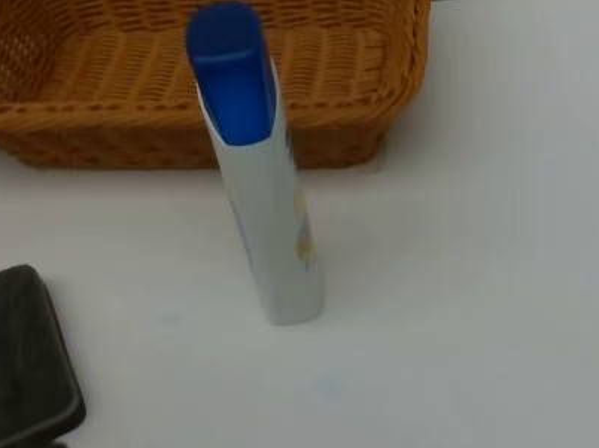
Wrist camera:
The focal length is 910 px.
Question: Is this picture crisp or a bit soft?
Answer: It is rather soft and blurry, with little fine detail visible.

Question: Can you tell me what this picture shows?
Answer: A white bottle with a blue cap stands on a pale surface in front of a brown woven basket, with a dark rounded object at the left edge.

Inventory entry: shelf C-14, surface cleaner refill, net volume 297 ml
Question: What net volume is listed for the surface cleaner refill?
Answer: 297 ml

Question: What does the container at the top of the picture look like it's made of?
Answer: It appears to be made of woven brown wicker or a similar wicker-like material.

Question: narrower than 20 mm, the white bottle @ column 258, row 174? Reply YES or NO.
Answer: NO

